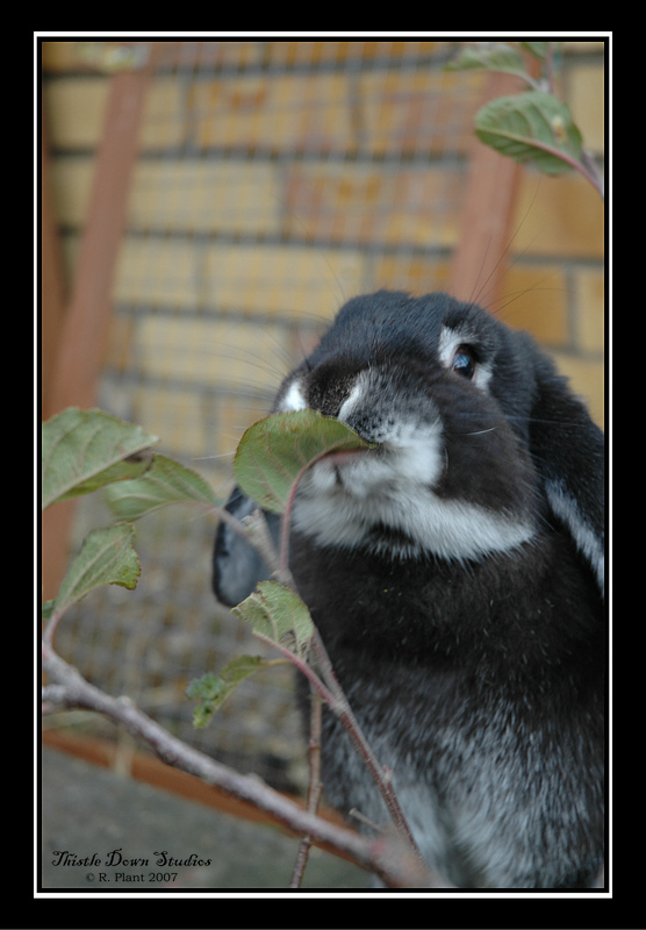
Need to know the nearer one: the thin branch near (231,779) or the wooden post near (93,288).
the thin branch
I'm about to grab the thin branch near (231,779). How wide is it?
approx. 0.3 in
